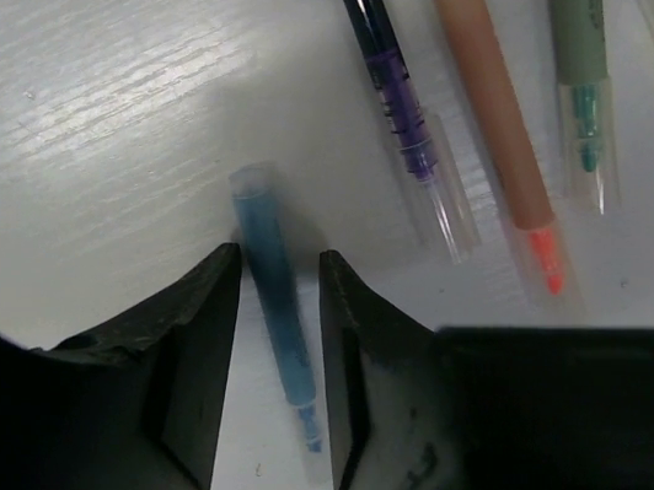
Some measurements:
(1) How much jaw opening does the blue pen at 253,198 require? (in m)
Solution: About 0.011 m across.
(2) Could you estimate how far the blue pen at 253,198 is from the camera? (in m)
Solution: About 0.142 m from the camera.
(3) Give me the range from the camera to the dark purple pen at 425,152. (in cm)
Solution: The dark purple pen at 425,152 sits about 13.7 cm away.
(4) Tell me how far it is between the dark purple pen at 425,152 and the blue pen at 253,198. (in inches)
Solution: They're about 2.0 in apart.
